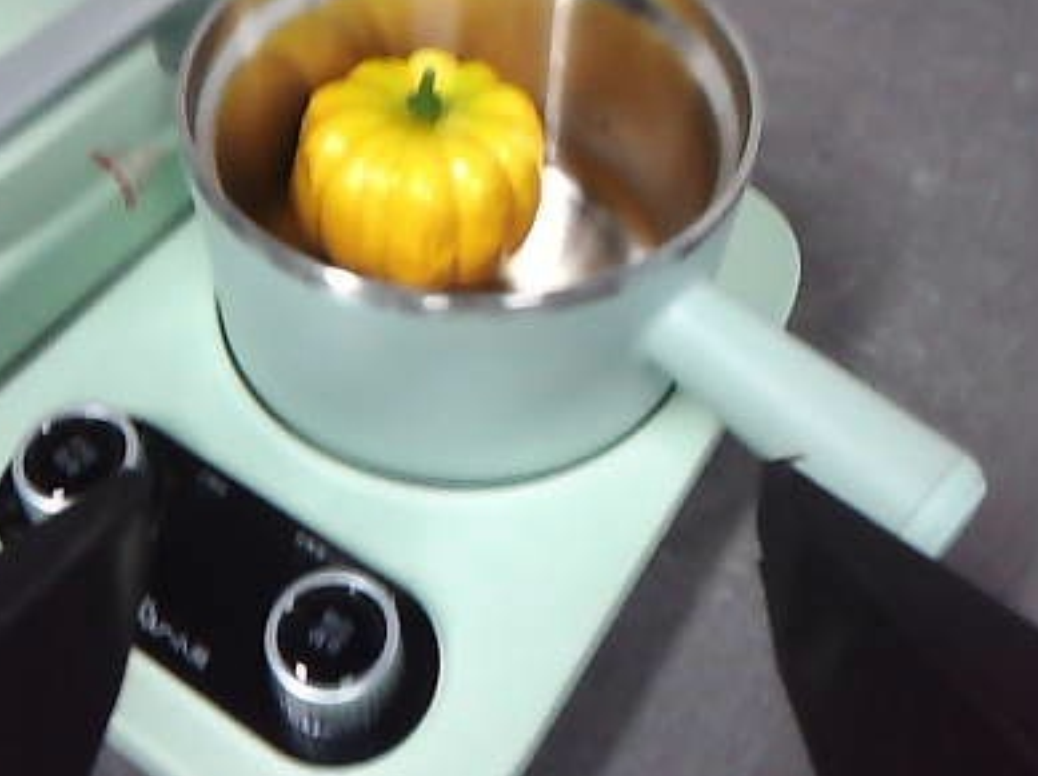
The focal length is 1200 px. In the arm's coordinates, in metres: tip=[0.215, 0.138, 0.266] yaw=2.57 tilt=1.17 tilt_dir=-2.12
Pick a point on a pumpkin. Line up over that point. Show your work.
Pumpkin: pixel (414, 166)
Going straight down, the gripper lands: below the picture
Offset right in the picture ≈ -0.015 m
Offset up in the picture ≈ 0.196 m
Picture right, in the arm's axes = (cos(yaw), sin(yaw)) = (cos(2.57), sin(2.57)) = (-0.841, 0.541)
Picture up, in the arm's axes = (-sin(yaw), cos(yaw)) = (-0.541, -0.841)
Move = offset right × picture right + offset up × picture up = -0.015 × (-0.841, 0.541) + 0.196 × (-0.541, -0.841) = (-0.093, -0.173) m
New position = tip + move = (0.215, 0.138) + (-0.093, -0.173) = (0.122, -0.035) m
Length of the move = √((-0.093)² + (-0.173)²) = 0.196 m
Lined up before moving (within 0.02 m)? 0.196 ≥ 0.02, so no
